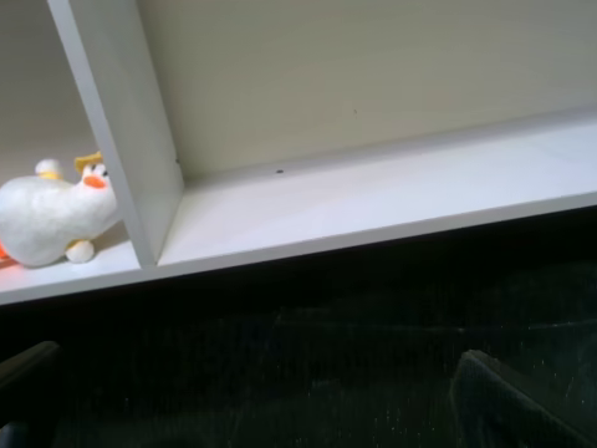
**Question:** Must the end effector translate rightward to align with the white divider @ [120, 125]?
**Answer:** no

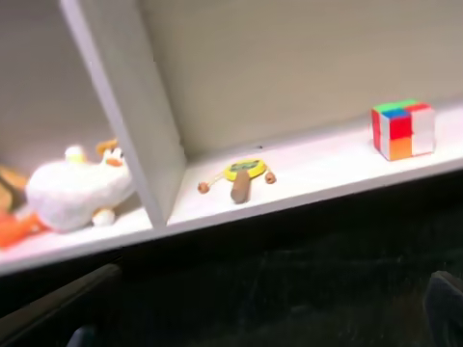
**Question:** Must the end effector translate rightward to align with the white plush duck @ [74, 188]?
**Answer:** no

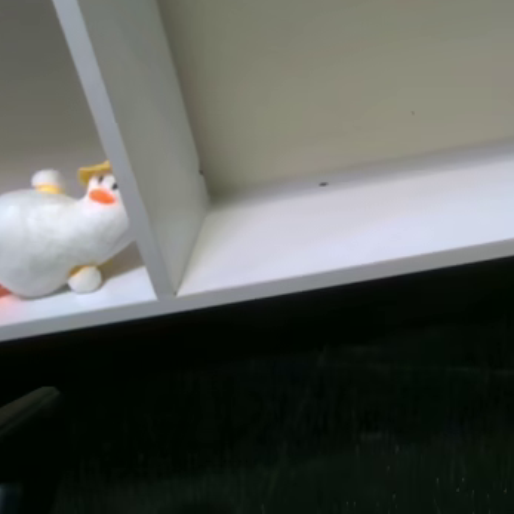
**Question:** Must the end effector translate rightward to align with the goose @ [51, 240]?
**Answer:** no

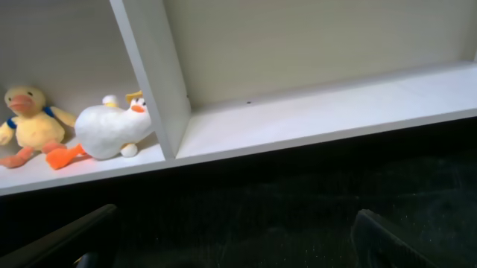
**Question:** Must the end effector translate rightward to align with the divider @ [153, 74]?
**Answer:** no

